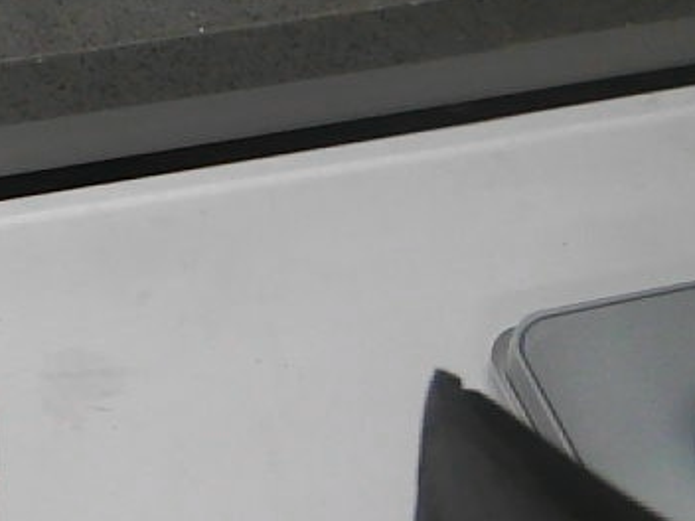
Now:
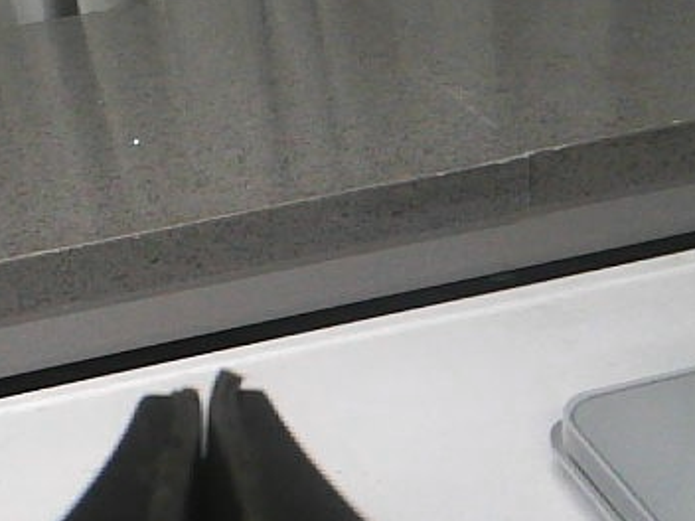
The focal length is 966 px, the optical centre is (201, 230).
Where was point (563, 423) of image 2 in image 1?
[510, 343]
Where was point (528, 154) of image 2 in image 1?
out of view
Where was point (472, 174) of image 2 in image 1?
[452, 5]
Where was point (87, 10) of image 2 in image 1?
out of view
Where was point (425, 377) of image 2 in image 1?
[362, 240]
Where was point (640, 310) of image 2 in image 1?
[605, 169]
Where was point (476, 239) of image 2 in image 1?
[441, 71]
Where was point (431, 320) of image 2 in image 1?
[375, 160]
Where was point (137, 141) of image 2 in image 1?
out of view
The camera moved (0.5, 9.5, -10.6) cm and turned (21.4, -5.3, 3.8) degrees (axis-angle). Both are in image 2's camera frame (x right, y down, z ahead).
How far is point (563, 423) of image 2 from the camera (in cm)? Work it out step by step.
In image 1: (510, 343)
Lens distortion: small
Without the rotation = (510, 343) rotated by (-21.4, 5.3, -3.8) degrees = (680, 729)
Disparity in y = 729 − 423 = 306 px
Pixels from centre = 729 − 230 = 499 px
Depth = (focal length × move down − pixels from centre × move ahead) / disparity = (966 × 9.5 − 499 × (-10.6)) / 306 = (9177 − (-5289.4)) / 306 = 14466.4 / 306 = 47.3 cm
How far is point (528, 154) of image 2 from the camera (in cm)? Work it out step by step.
In image 1: out of view, so can't triangulate
Depth by eye ≈ 59.2 cm
